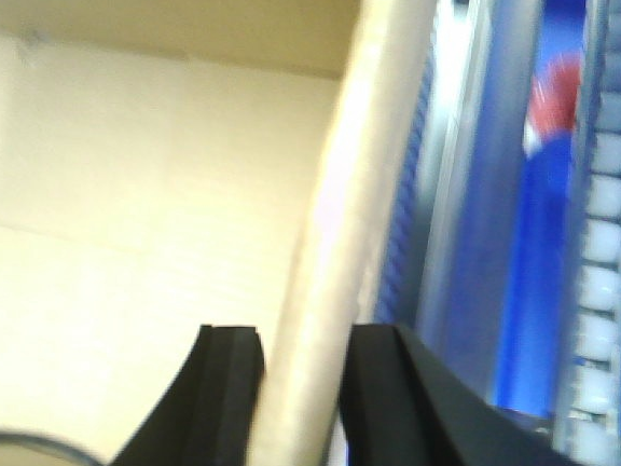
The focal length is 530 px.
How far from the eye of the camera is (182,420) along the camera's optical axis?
87 mm

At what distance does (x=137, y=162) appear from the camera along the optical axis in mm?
329

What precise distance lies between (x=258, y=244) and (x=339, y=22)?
0.426 feet

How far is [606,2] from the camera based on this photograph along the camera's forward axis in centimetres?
44.9

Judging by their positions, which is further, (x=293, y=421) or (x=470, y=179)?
(x=470, y=179)

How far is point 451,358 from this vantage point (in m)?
0.349

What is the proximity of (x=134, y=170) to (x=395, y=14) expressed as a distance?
9.80 inches

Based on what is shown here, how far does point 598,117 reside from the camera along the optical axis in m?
0.428

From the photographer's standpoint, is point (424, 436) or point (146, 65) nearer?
point (424, 436)

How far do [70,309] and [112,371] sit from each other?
1.84 inches

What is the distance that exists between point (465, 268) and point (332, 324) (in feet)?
0.932

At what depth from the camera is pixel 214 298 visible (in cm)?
31.2

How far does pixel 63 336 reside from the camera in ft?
1.061

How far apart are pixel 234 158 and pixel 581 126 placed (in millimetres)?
283

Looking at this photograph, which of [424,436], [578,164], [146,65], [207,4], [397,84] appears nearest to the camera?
[424,436]

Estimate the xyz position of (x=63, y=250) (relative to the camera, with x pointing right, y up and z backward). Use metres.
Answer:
(-0.153, -0.011, -0.330)

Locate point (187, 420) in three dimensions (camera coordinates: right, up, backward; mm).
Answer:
(-20, -30, -87)

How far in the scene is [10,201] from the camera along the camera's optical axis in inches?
13.36

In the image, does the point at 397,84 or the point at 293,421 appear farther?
the point at 397,84

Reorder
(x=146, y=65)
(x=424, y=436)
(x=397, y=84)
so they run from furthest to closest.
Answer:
1. (x=146, y=65)
2. (x=397, y=84)
3. (x=424, y=436)

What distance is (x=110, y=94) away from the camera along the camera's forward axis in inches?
13.28

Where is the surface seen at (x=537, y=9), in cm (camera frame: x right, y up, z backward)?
(18.2, 18.1, -43.3)
